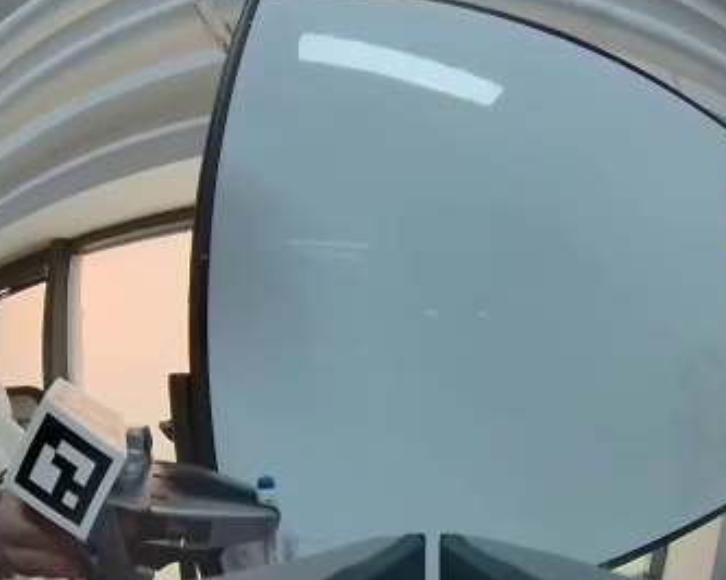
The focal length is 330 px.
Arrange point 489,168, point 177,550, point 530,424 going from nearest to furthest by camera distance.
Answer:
point 177,550
point 530,424
point 489,168

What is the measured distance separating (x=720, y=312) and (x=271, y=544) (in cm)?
76.2

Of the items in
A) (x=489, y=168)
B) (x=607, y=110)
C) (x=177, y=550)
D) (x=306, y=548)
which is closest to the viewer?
(x=177, y=550)

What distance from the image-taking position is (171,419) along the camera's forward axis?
309 millimetres

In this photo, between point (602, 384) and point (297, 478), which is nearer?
point (297, 478)

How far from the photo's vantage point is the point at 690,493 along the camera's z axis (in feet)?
0.991

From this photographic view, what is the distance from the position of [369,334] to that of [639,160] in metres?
0.527

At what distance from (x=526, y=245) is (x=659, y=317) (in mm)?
252

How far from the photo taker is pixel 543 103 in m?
0.432

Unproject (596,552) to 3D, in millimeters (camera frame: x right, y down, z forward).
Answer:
(312, 352, 280)

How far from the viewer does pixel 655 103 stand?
0.475 metres

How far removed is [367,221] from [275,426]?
0.234 meters

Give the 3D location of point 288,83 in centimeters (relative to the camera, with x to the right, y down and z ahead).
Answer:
(-9.8, -25.7, 40.7)

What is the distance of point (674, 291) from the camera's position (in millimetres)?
382

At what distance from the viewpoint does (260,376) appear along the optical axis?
1.070 feet

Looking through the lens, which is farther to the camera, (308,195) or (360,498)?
(308,195)

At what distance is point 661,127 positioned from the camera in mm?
460

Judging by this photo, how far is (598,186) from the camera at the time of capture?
0.407 metres

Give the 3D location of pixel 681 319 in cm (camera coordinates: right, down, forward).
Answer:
(49.4, 1.6, 37.2)

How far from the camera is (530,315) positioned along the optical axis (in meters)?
0.355

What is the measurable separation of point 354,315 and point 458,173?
212 mm

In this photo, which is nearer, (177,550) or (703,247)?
(177,550)

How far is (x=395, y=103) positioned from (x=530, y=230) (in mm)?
230
